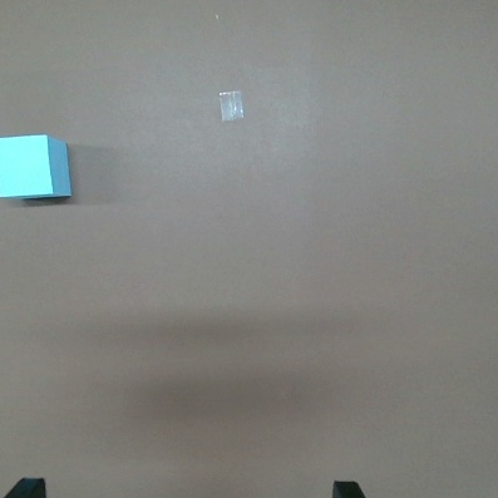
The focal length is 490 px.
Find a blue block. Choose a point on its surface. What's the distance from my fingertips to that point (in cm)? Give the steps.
Where the fingertips would meet: at (191, 490), depth ~ 16.4 cm
Blue block: at (30, 163), depth ~ 49.8 cm
Forward = object depth - fingertip depth = 49.8 - 16.4 = 33.4 cm
Right of the fingertips ~ -18.7 cm
Down from the fingertips ~ -20.9 cm
Straight-line distance = sqrt(forward**2 + right**2 + down**2) = sqrt(33.4**2 + (-18.7)**2 + (-20.9)**2) = 43.6 cm
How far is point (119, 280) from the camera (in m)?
0.577
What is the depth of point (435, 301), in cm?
57.5
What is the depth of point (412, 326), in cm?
58.2
